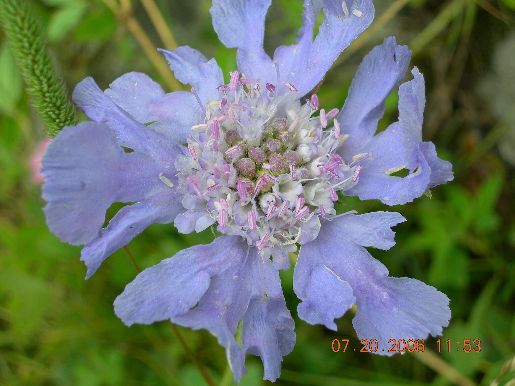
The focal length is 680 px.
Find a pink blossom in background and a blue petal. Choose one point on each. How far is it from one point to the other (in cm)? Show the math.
Pink blossom in background: at (38, 160), depth ~ 13.5 cm
Blue petal: at (216, 299), depth ~ 9.1 cm
Difference in the image plane ~ 4.3 cm
Depth difference = 13.5 - 9.1 = 4.4 cm
Straight-line distance = sqrt(difference in the image plane**2 + depth difference**2) = sqrt(4.3**2 + 4.4**2) = 6.2 cm
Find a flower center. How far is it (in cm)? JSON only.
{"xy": [265, 165], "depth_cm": 9.4}
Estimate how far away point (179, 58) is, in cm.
10.1
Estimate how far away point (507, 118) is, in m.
0.15
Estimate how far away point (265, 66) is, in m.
0.10
